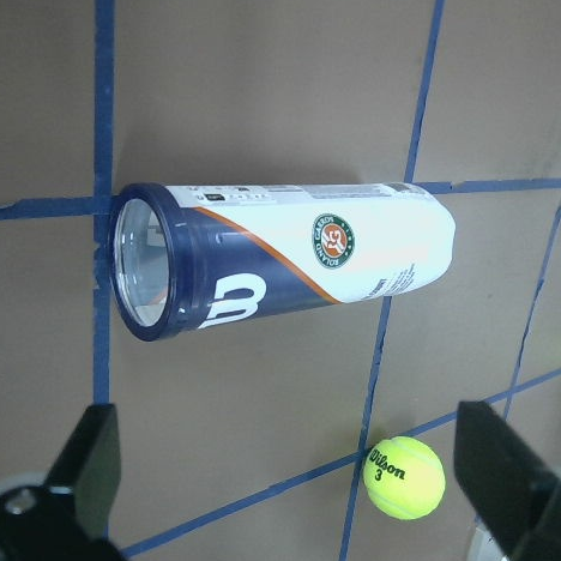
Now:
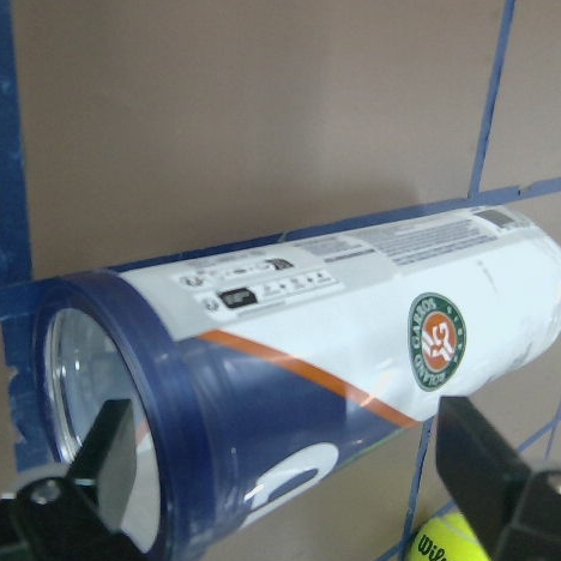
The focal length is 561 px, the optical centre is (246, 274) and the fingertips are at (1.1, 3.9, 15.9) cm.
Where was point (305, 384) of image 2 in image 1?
[245, 240]
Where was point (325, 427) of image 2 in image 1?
[256, 265]
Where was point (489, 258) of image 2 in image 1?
[380, 203]
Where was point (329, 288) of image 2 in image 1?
[267, 201]
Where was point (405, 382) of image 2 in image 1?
[309, 257]
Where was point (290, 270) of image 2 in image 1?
[246, 191]
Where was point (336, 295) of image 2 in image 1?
[270, 205]
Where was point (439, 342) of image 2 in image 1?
[333, 240]
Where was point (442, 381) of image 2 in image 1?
[337, 265]
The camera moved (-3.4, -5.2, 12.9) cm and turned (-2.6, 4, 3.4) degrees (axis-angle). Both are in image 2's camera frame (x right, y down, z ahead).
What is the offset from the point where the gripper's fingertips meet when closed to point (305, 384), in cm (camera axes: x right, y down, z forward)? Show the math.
Same point in image 1: (245, 240)
Lens distortion: small
With the camera's turn undone = (245, 240) rotated by (2.6, -4, -3.4) degrees = (203, 216)
Disparity in y = 216 − 384 = -168 px
Pixels from centre = 216 − 274 = -58 px
Depth = (focal length × move down − pixels from centre × move ahead) / disparity = (561 × (-5.2) − (-58) × 12.9) / (-168) = (-2917.2 − (-748.2)) / (-168) = -2169 / (-168) = 12.9 cm
Right of the camera = (x − centre x) × depth / focal length = (305 − 246) × 12.9 / 561 = 1.4 cm
Down from the camera = (y − centre y) × depth / focal length = (384 − 274) × 12.9 / 561 = 2.5 cm
Offset = (right, down, depth) − fingertips = (1.4, 2.5, 12.9) − (1.1, 3.9, 15.9) = (0.3, -1.4, -3.0) cm
Is that point where the fingertips would close? no
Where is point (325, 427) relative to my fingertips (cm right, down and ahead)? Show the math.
Same point in image 1: (256, 265)
Lens distortion: small
With the camera's turn undone = (256, 265) rotated by (2.6, -4, -3.4) degrees = (215, 240)
Disparity in y = 240 − 427 = -187 px
Pixels from centre = 240 − 274 = -34 px
Depth = (focal length × move down − pixels from centre × move ahead) / disparity = (561 × (-5.2) − (-34) × 12.9) / (-187) = (-2917.2 − (-438.6)) / (-187) = -2478.6 / (-187) = 13.3 cm
Right of the camera = (x − centre x) × depth / focal length = (325 − 246) × 13.3 / 561 = 1.9 cm
Down from the camera = (y − centre y) × depth / focal length = (427 − 274) × 13.3 / 561 = 3.6 cm
Offset = (right, down, depth) − fingertips = (1.9, 3.6, 13.3) − (1.1, 3.9, 15.9) = (0.8, -0.3, -2.6) cm
Is that point where the fingertips would close? yes
